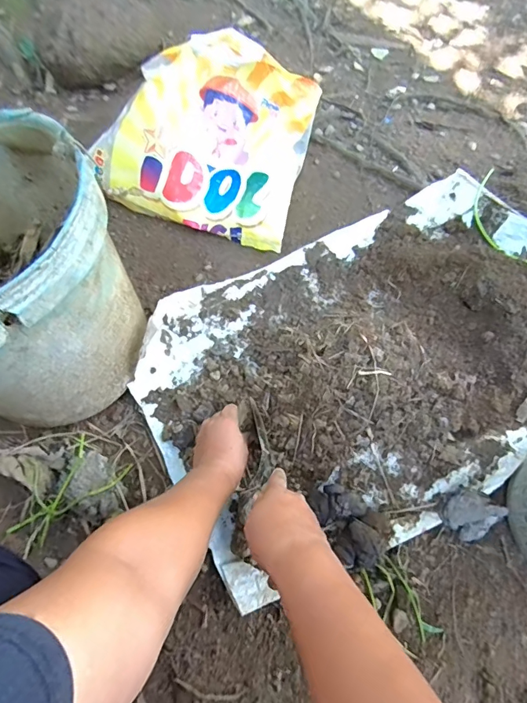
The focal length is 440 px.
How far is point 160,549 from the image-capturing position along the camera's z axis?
1.083 ft

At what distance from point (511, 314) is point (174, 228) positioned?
0.596 m

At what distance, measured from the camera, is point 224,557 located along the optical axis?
0.568 m

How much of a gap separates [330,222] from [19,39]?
841mm

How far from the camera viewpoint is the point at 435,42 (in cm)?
124.7

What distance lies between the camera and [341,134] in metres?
0.950

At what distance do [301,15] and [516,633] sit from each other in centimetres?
140.3

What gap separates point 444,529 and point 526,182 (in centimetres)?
72.4

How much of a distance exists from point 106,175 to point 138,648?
743mm

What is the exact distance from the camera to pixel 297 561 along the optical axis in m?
0.347

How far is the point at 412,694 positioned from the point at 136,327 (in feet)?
1.653

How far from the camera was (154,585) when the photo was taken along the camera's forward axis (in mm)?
308

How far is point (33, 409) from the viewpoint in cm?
55.8

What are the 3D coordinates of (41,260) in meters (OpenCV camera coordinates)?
(-0.187, -0.077, 0.370)

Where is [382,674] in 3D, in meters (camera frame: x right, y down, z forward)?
(0.072, 0.196, 0.265)

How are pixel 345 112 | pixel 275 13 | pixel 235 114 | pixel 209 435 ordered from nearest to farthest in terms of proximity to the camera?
pixel 209 435 → pixel 235 114 → pixel 345 112 → pixel 275 13

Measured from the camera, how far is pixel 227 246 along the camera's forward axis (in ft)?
2.627

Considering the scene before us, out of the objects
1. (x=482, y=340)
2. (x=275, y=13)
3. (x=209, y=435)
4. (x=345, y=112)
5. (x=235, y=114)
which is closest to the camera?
(x=209, y=435)

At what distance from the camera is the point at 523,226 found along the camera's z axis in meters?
0.763

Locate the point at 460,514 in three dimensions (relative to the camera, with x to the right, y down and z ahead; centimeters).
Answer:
(25.7, 21.2, 56.9)

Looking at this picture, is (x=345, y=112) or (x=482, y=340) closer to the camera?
(x=482, y=340)

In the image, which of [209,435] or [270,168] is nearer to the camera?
[209,435]
